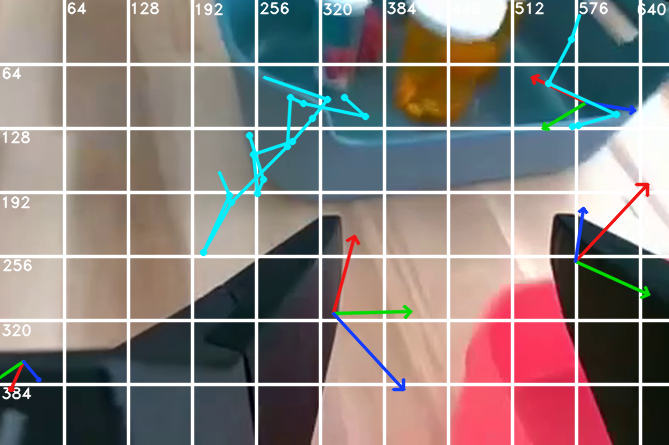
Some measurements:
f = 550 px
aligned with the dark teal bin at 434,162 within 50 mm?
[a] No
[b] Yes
[b] Yes

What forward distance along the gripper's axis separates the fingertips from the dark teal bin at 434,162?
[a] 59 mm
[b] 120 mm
[b] 120 mm

